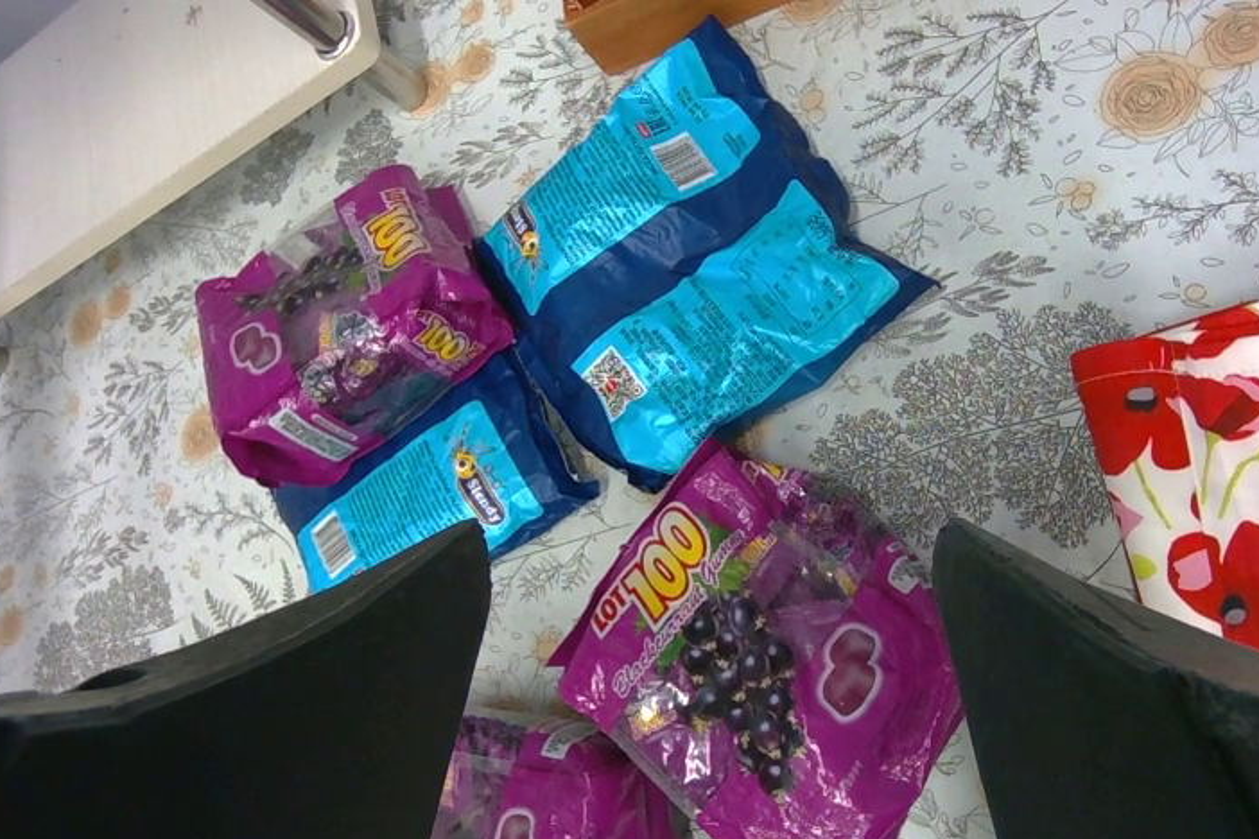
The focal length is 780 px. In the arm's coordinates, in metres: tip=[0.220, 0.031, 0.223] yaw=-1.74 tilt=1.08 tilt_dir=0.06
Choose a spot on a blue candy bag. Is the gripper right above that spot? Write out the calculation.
Blue candy bag: pixel (693, 287)
Spot straight below the gripper: (886, 549)
Error right in the picture ≈ -0.087 m
Error up in the picture ≈ 0.125 m
Picture right, in the arm's axes = (cos(yaw), sin(yaw)) = (cos(-1.74), sin(-1.74)) = (-0.168, -0.986)
Picture up, in the arm's axes = (-sin(yaw), cos(yaw)) = (0.986, -0.168)
Move = error right × picture right + error up × picture up = -0.087 × (-0.168, -0.986) + 0.125 × (0.986, -0.168) = (0.138, 0.065) m
Target = tip + move = (0.220, 0.031) + (0.138, 0.065) = (0.358, 0.096) m
Distance to move = √(0.138² + 0.065²) = 0.153 m
Lined up (within 0.02 m)? 0.153 ≥ 0.02, so no
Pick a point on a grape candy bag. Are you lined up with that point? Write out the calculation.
Grape candy bag: pixel (752, 655)
Spot straight below the gripper: (886, 549)
Error right in the picture ≈ -0.050 m
Error up in the picture ≈ -0.041 m
Picture right, in the arm's axes = (cos(yaw), sin(yaw)) = (cos(-1.74), sin(-1.74)) = (-0.168, -0.986)
Picture up, in the arm's axes = (-sin(yaw), cos(yaw)) = (0.986, -0.168)
Move = error right × picture right + error up × picture up = -0.050 × (-0.168, -0.986) + (-0.041) × (0.986, -0.168) = (-0.032, 0.056) m
Target = tip + move = (0.220, 0.031) + (-0.032, 0.056) = (0.188, 0.087) m
Distance to move = √((-0.032)² + 0.056²) = 0.064 m
Lined up (within 0.02 m)? 0.064 ≥ 0.02, so no
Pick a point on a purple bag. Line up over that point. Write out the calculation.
Purple bag: pixel (551, 798)
Spot straight below the gripper: (886, 549)
Error right in the picture ≈ -0.137 m
Error up in the picture ≈ -0.102 m
Picture right, in the arm's axes = (cos(yaw), sin(yaw)) = (cos(-1.74), sin(-1.74)) = (-0.168, -0.986)
Picture up, in the arm's axes = (-sin(yaw), cos(yaw)) = (0.986, -0.168)
Move = error right × picture right + error up × picture up = -0.137 × (-0.168, -0.986) + (-0.102) × (0.986, -0.168) = (-0.078, 0.152) m
Target = tip + move = (0.220, 0.031) + (-0.078, 0.152) = (0.142, 0.183) m
Distance to move = √((-0.078)² + 0.152²) = 0.171 m
Lined up before moving (within 0.02 m)? 0.171 ≥ 0.02, so no
